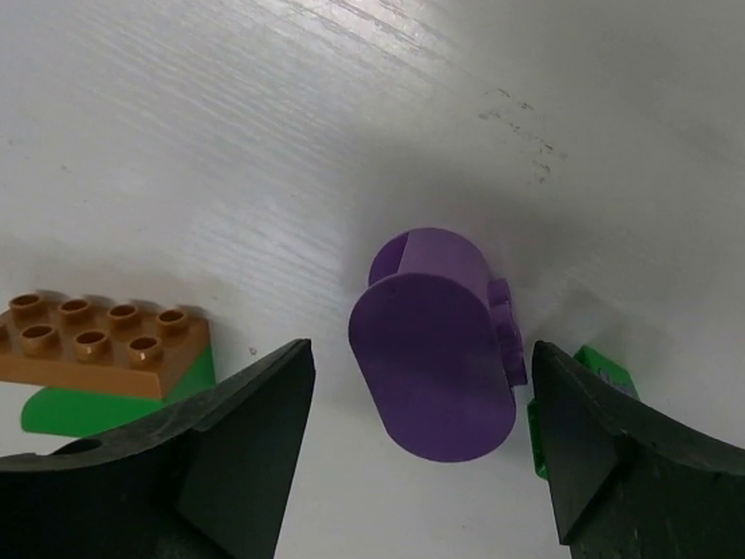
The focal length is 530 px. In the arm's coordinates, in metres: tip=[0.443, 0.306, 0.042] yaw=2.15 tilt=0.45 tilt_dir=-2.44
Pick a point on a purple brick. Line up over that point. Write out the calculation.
Purple brick: at (433, 346)
Going straight down, the gripper lands at: (420, 352)
Gap right in the picture ~ 0.004 m
Gap up in the picture ~ 0.010 m
Picture right, in the arm's axes = (cos(yaw), sin(yaw)) = (cos(2.15), sin(2.15)) = (-0.547, 0.837)
Picture up, in the arm's axes = (-sin(yaw), cos(yaw)) = (-0.837, -0.547)
Move = gap right * picture right + gap up * picture up = 0.004 * (-0.547, 0.837) + 0.010 * (-0.837, -0.547) = (-0.011, -0.002) m
New position = tip + move = (0.443, 0.306) + (-0.011, -0.002) = (0.432, 0.304) m
Length of the move = sqrt((-0.011)**2 + (-0.002)**2) = 0.011 m
Lined up to begin with (within 0.02 m)? 0.011 < 0.02, so yes
